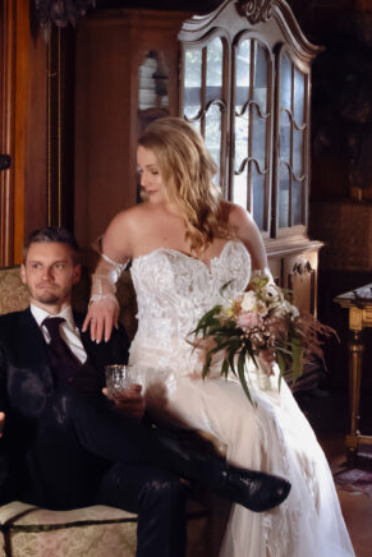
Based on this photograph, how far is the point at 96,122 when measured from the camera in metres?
4.65

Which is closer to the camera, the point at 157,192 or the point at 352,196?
the point at 157,192

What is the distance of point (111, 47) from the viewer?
4.59m

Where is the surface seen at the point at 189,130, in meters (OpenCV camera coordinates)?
(0.01, -0.53, 3.59)

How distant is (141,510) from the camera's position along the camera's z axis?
305 cm

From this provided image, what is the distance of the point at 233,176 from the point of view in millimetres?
5402

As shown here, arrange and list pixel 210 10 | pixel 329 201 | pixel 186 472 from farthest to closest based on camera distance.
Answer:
pixel 329 201 → pixel 210 10 → pixel 186 472

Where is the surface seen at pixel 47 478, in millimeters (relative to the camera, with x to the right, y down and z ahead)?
(-424, 606, 3172)

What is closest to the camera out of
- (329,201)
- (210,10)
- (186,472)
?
(186,472)

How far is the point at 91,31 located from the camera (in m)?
4.62

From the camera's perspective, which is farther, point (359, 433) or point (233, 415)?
point (359, 433)

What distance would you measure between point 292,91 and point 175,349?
3033 mm

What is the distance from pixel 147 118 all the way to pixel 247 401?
5.75 ft

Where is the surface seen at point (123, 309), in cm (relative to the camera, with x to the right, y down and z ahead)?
(-24, 11, 383)

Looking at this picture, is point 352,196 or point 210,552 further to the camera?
point 352,196

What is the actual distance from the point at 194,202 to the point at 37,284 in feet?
2.17

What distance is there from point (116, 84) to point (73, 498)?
6.90 feet

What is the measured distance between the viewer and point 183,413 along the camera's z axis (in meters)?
3.40

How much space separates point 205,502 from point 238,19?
2.91m

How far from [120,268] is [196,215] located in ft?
1.17

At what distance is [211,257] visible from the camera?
3617 millimetres

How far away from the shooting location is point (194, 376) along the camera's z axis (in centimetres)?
344

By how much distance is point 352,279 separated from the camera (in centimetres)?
691
